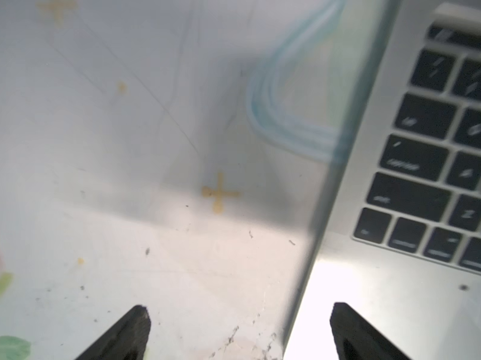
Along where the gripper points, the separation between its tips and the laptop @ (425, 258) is 0.022 m.
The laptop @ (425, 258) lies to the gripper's right.
